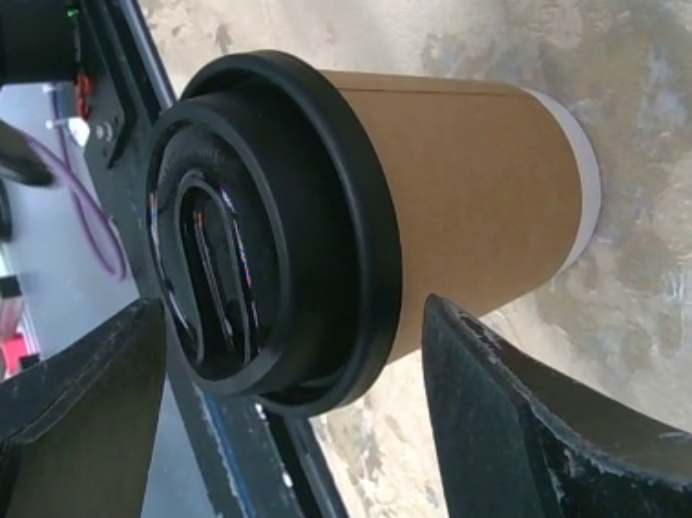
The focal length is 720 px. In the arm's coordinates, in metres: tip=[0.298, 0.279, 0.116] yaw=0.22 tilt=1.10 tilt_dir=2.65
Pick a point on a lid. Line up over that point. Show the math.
Lid: pixel (269, 205)
Spot straight below the gripper: (290, 312)
Gap right in the image: about -0.002 m
Gap up in the image: about 0.023 m
Image right, in the arm's axes = (cos(yaw), sin(yaw)) = (cos(0.22), sin(0.22)) = (0.976, 0.218)
Image up, in the arm's axes = (-sin(yaw), cos(yaw)) = (-0.218, 0.976)
Move = gap right * image right + gap up * image up = -0.002 * (0.976, 0.218) + 0.023 * (-0.218, 0.976) = (-0.007, 0.022) m
Target = tip + move = (0.298, 0.279) + (-0.007, 0.022) = (0.291, 0.301) m
Length of the move = sqrt((-0.007)^2 + 0.022^2) = 0.023 m
Lined up already (within 0.02 m)? 0.023 >= 0.02, so no
